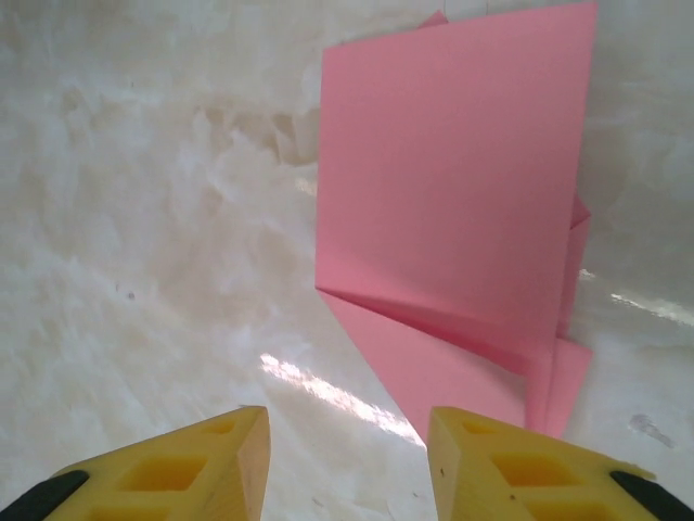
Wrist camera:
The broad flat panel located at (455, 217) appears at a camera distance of 156 mm.
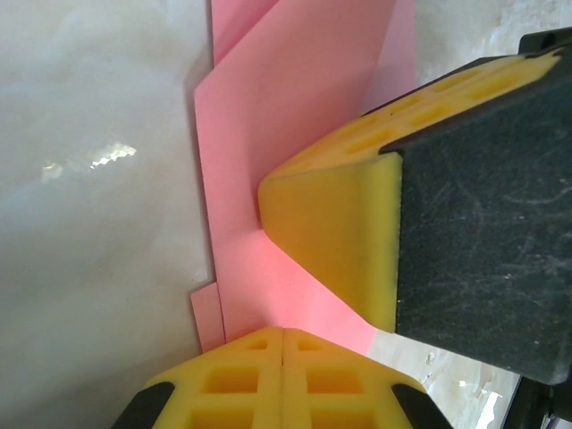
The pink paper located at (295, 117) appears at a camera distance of 95 mm.
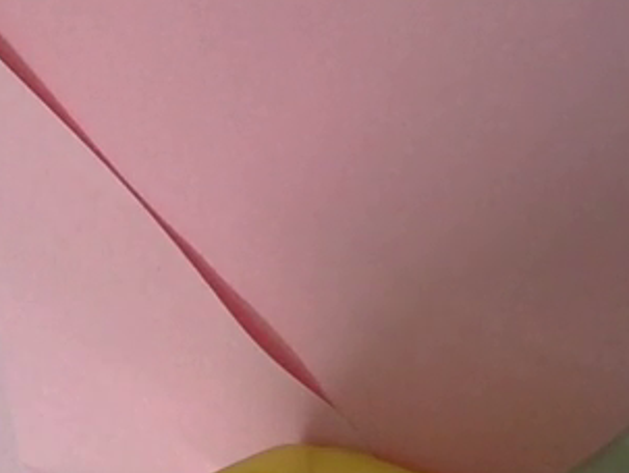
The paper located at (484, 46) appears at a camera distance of 64 mm.
